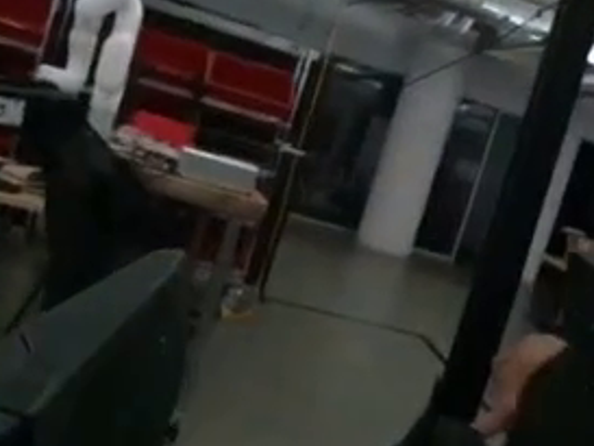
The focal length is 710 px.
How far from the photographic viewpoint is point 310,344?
4176 millimetres

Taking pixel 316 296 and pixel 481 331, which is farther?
pixel 316 296

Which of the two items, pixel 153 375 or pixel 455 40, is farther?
pixel 455 40

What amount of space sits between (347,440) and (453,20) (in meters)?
3.303

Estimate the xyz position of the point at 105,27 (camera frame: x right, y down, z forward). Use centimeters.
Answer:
(-63.4, -65.2, 232.1)

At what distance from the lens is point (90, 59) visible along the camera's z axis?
92.51 inches

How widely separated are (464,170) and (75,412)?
5.600 metres

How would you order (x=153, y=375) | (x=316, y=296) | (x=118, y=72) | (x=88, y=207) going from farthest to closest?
(x=316, y=296) → (x=118, y=72) → (x=88, y=207) → (x=153, y=375)

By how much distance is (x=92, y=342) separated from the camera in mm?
75

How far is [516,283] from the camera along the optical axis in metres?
0.678

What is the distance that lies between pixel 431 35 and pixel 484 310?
4.769m

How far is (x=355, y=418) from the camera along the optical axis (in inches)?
132.39

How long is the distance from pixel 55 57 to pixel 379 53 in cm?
245.9

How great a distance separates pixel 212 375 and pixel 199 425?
495mm

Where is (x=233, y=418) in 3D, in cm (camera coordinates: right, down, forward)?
(-25.7, 80.9, 302.6)

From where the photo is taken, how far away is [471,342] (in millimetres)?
692

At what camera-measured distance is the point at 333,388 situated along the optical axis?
3638 mm

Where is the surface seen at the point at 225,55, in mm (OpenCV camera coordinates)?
(-389, -918, 3814)

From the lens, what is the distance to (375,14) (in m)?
5.004

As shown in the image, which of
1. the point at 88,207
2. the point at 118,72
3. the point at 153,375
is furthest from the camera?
the point at 118,72

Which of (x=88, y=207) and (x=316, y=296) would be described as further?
(x=316, y=296)

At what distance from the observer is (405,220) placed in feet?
17.910

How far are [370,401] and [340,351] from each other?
0.617 metres
